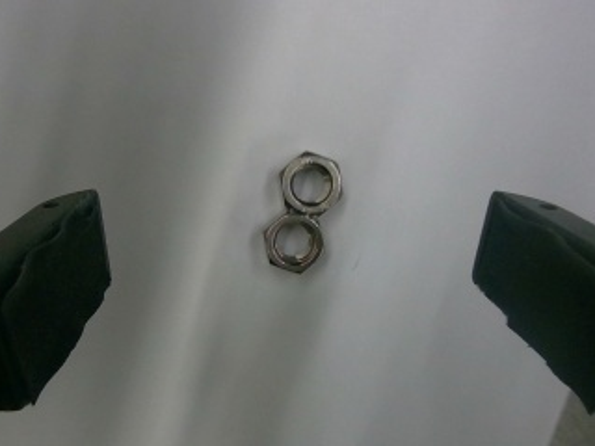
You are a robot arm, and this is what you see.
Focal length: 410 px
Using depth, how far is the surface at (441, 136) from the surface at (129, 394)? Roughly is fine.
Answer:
6in
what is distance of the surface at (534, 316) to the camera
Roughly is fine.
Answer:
3in
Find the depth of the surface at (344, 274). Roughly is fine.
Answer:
6in
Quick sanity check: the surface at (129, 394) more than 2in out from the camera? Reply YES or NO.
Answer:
YES
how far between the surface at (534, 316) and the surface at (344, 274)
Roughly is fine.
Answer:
3in
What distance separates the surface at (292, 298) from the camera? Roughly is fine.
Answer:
6in
